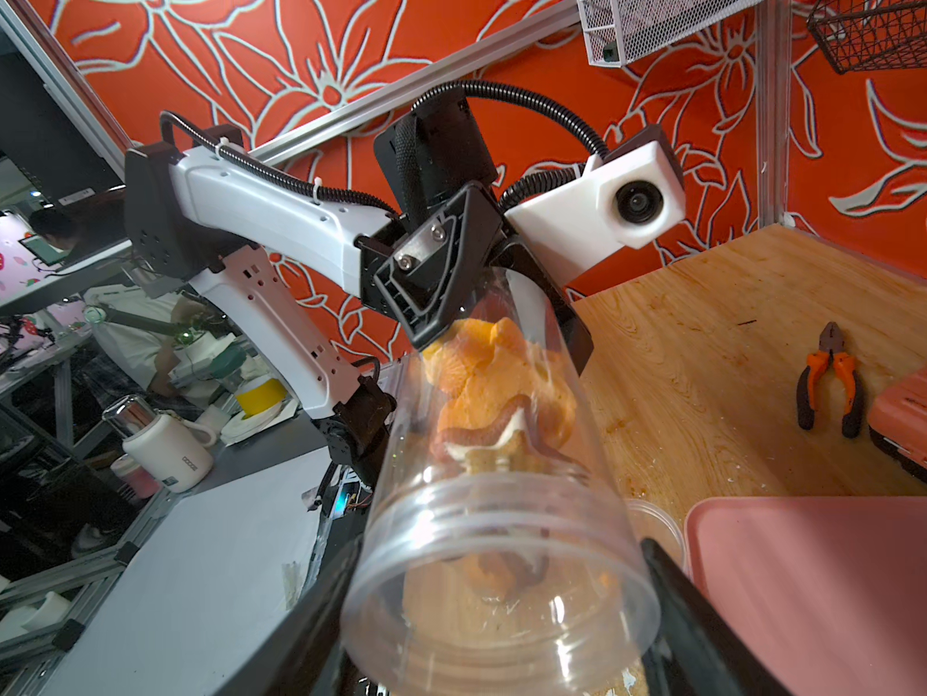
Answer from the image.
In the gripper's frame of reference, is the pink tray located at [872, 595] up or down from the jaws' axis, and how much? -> 7.7 inches down in the tool frame.
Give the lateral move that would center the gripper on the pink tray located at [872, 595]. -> 10.6 inches right, more or less.
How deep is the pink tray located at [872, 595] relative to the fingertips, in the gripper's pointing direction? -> 4.6 inches along the approach axis.
